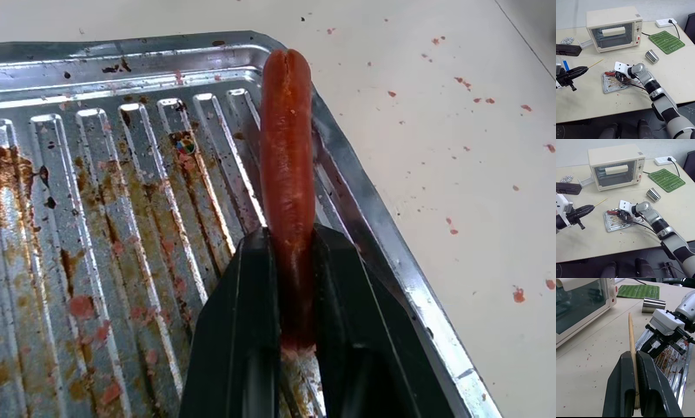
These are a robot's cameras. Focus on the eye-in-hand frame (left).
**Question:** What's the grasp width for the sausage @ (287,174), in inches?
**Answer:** 0.6 in

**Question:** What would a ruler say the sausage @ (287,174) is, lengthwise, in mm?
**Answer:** 90 mm

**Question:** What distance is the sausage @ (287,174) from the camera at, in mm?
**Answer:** 96 mm

